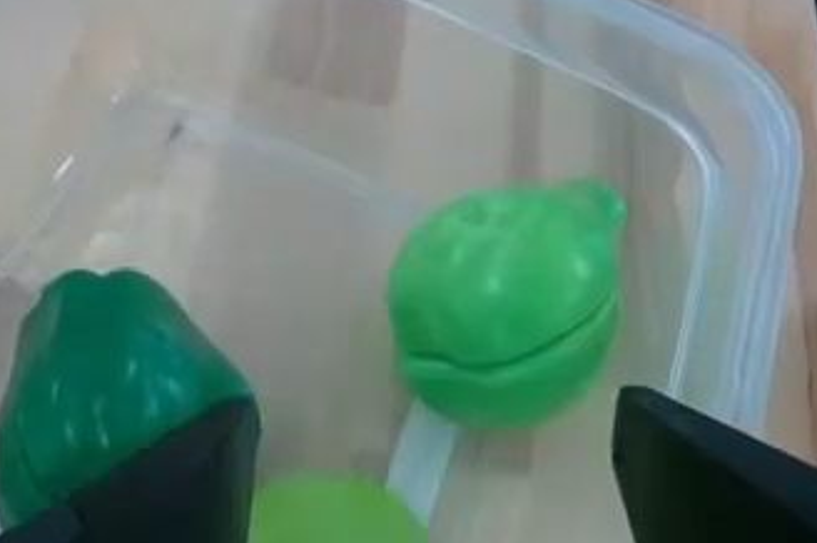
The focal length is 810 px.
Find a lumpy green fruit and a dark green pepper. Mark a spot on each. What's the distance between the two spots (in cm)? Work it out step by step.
Lumpy green fruit: pixel (511, 305), depth ≈ 15.3 cm
Dark green pepper: pixel (113, 402), depth ≈ 12.7 cm
Difference in the image plane ≈ 6.9 cm
Depth difference = 15.3 - 12.7 = 2.6 cm
Total distance = √(difference in the image plane² + depth difference²) = √(6.9² + 2.6²) = 7.4 cm
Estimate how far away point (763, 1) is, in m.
0.273
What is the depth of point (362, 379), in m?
0.190
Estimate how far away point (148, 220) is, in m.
0.198
